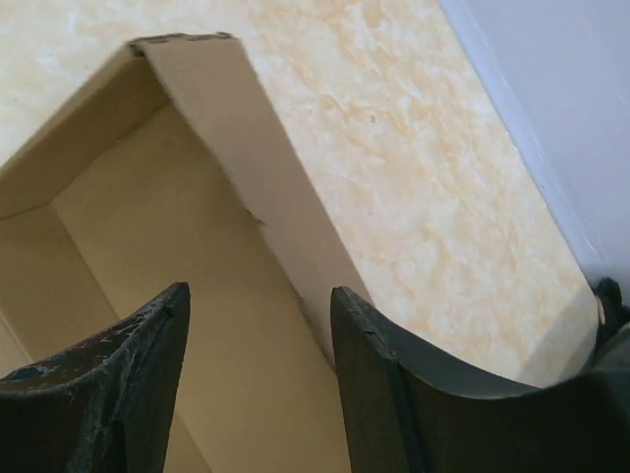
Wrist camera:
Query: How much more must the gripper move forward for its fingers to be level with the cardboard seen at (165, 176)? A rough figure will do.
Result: 92mm forward.
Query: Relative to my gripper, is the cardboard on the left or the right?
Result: Left, no doubt.
